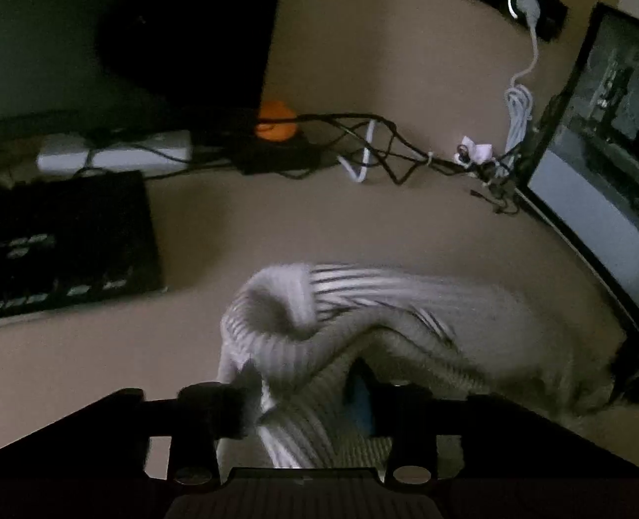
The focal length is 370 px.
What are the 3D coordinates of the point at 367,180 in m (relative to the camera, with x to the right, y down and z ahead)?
(0.065, -0.105, 0.488)

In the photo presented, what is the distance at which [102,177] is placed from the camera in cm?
28.2

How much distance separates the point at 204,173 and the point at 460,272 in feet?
1.00

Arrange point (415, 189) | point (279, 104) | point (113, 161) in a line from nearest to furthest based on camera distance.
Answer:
point (113, 161) → point (279, 104) → point (415, 189)

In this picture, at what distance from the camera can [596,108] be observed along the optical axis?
481 millimetres

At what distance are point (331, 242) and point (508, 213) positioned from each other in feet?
1.21

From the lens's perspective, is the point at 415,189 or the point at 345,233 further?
the point at 415,189

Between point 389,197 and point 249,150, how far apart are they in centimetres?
18.4

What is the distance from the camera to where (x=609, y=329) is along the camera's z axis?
0.41 meters

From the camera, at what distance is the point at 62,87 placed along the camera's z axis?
0.23 metres

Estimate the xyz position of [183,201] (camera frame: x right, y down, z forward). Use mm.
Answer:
(-135, -59, 353)

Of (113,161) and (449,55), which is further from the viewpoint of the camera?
(449,55)

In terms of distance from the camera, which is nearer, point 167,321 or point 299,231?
point 167,321

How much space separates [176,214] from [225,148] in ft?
0.43

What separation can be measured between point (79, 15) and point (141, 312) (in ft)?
0.80

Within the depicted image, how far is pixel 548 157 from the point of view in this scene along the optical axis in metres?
0.54

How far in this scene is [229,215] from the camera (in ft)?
1.17

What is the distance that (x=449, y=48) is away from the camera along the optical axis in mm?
459

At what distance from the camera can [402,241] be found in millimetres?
402

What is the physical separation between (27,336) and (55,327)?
0.93 inches

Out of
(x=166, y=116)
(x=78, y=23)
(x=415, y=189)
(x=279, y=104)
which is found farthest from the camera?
(x=415, y=189)

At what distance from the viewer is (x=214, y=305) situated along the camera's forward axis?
0.27m

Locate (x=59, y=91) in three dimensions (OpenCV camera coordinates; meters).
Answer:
(-0.209, -0.143, 0.228)
